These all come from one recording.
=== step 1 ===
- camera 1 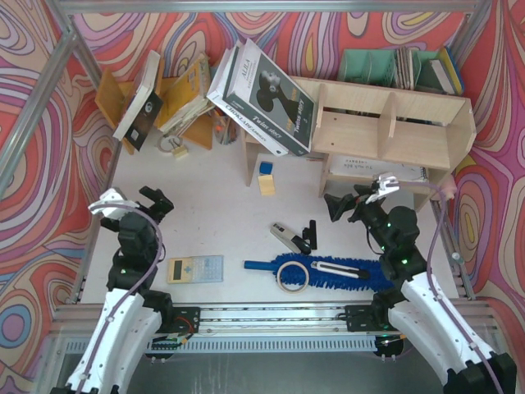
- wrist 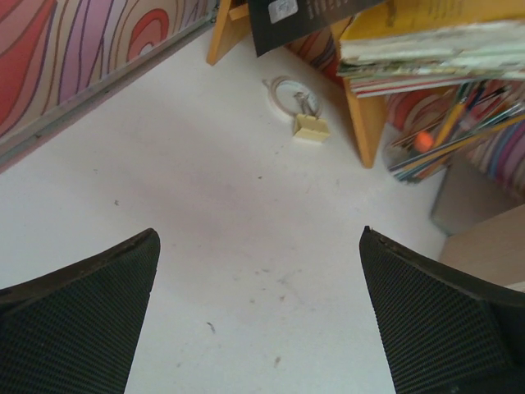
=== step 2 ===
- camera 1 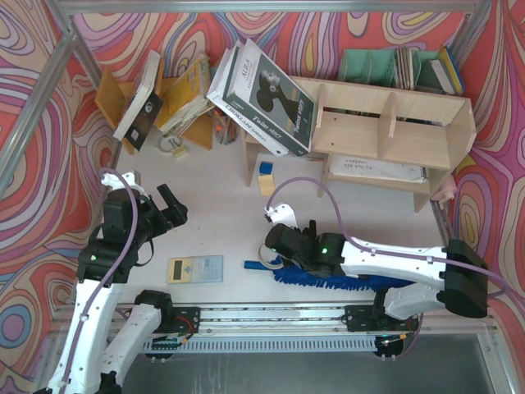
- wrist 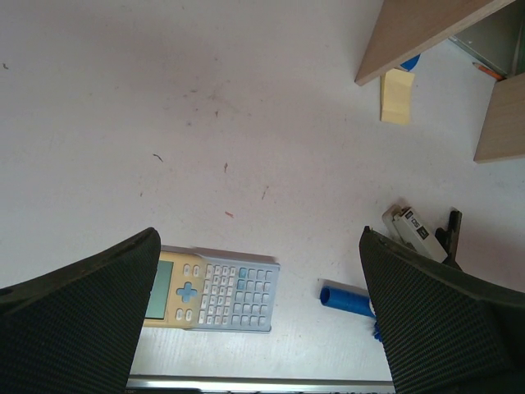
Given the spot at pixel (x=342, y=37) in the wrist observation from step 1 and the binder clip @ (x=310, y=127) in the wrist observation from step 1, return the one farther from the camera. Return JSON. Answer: {"answer": "binder clip @ (x=310, y=127) in the wrist observation from step 1"}
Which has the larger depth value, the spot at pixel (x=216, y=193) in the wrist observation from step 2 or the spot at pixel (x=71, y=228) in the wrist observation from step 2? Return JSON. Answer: {"answer": "spot at pixel (x=216, y=193) in the wrist observation from step 2"}
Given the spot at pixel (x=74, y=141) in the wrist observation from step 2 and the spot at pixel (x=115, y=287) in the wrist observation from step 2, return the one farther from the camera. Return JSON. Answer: {"answer": "spot at pixel (x=74, y=141) in the wrist observation from step 2"}
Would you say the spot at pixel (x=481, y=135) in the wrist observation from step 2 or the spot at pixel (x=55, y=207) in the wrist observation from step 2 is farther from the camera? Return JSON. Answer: {"answer": "spot at pixel (x=481, y=135) in the wrist observation from step 2"}
